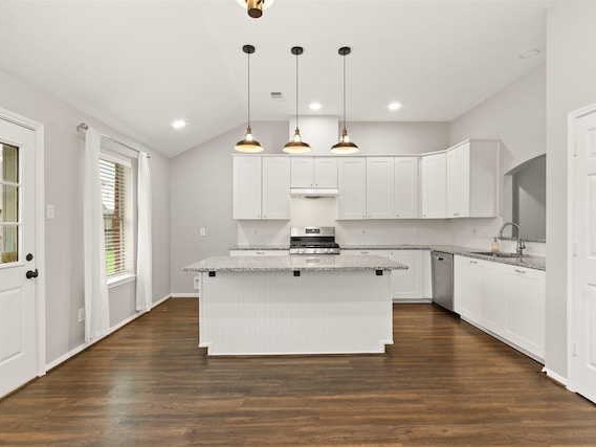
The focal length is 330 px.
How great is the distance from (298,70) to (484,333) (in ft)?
12.5

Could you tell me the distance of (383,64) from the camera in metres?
3.78

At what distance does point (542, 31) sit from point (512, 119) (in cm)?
128

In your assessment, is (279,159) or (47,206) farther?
(279,159)

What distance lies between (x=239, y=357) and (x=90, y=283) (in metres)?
1.70

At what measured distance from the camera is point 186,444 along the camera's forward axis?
195 cm

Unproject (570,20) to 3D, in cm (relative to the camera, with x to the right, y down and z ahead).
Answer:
(210, -156, 252)

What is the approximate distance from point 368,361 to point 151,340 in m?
2.37

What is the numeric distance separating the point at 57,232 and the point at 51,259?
241 millimetres

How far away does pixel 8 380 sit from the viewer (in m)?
2.54

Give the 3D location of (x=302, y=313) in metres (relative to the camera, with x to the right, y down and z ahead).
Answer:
(0.04, 0.89, 3.27)

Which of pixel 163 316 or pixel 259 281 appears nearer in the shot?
pixel 259 281

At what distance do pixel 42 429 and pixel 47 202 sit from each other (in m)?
1.80

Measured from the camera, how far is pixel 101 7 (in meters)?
2.42

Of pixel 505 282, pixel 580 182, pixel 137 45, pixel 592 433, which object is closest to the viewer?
pixel 592 433

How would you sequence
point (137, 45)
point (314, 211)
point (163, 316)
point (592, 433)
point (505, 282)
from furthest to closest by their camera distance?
point (314, 211)
point (163, 316)
point (505, 282)
point (137, 45)
point (592, 433)

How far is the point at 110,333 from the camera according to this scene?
13.0ft

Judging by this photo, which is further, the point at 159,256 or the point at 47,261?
the point at 159,256

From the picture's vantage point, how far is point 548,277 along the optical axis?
275 centimetres

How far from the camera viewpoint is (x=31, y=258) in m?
2.75

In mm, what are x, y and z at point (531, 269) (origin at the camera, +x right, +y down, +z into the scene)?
(2167, 428, 3043)

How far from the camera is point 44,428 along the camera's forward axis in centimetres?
212

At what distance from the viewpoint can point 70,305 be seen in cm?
324
